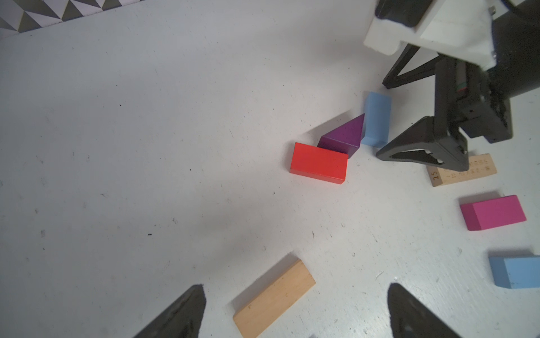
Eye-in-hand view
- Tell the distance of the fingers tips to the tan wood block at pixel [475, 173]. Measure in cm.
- 26.6 centimetres
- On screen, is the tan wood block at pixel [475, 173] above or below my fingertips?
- above
